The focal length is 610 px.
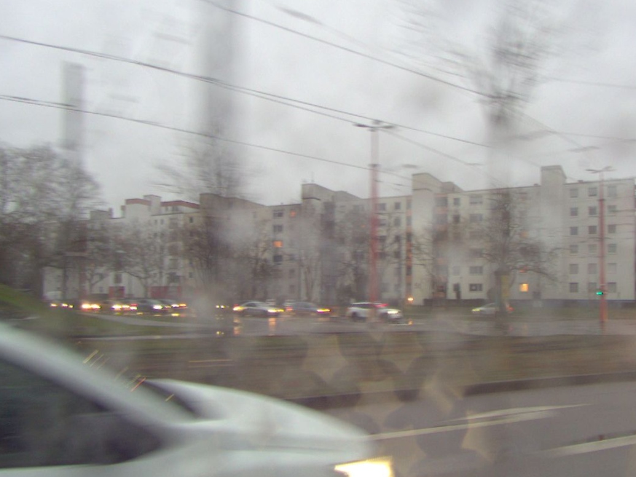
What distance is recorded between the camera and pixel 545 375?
1034 cm

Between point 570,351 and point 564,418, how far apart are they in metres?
7.18

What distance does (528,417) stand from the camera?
24.0 feet

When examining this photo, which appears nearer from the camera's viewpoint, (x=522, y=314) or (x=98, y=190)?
(x=522, y=314)

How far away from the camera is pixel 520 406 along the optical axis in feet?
25.8

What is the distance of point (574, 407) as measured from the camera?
786cm

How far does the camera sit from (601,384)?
10326 millimetres

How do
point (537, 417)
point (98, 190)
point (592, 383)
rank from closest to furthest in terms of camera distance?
point (537, 417) < point (592, 383) < point (98, 190)

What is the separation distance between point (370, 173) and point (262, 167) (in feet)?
59.2

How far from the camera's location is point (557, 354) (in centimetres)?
1300

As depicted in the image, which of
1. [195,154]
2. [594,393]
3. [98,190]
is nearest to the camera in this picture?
[594,393]

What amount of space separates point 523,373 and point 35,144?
43067 millimetres

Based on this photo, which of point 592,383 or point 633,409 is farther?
point 592,383

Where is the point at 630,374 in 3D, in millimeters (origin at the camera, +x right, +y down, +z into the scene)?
(5883, 2460, 11150)

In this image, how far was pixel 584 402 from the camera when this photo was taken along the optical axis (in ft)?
26.4

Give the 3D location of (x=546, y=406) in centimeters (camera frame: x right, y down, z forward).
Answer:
(301, 212, 777)

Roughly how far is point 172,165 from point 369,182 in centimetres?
1923

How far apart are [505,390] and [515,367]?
1270 mm

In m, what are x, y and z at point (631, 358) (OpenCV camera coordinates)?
(6.59, 2.42, 12.49)

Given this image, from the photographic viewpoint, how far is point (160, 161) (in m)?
21.0

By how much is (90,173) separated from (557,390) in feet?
136

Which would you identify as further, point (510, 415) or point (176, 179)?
point (176, 179)

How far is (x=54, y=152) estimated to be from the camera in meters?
44.8
